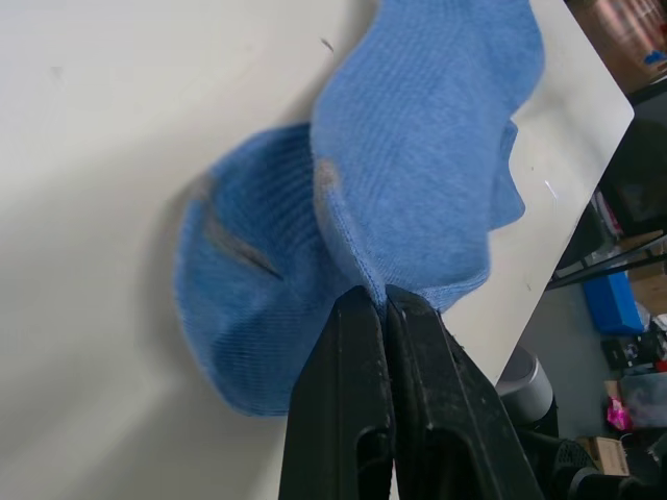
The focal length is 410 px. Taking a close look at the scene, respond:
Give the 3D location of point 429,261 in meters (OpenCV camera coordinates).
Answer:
(0.031, 0.004, 0.135)

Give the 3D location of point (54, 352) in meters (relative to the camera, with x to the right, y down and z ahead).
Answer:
(-0.063, 0.023, 0.091)

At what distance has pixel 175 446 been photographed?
9.7 cm

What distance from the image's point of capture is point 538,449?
1.096 ft

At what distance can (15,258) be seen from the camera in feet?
0.306

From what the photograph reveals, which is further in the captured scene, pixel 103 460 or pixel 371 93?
pixel 371 93

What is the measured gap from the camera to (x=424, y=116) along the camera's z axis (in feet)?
0.512

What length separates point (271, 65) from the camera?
166 mm

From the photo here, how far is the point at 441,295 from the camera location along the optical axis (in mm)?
130

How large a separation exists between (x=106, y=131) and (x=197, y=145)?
2.6 centimetres

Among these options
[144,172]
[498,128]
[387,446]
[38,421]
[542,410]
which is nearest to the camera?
[387,446]

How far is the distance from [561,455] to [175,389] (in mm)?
346

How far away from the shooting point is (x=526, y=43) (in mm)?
214

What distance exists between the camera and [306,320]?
0.112 meters

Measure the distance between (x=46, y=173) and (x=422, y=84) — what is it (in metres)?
0.130

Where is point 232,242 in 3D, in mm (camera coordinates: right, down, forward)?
(-27, -2, 108)

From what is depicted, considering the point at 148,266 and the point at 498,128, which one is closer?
the point at 148,266

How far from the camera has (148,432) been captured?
0.095m

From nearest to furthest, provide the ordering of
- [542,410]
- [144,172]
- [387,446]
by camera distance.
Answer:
1. [387,446]
2. [144,172]
3. [542,410]

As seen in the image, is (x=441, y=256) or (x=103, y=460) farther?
(x=441, y=256)

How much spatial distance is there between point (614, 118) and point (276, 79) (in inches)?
19.16

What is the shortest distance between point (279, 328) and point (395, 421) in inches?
1.93
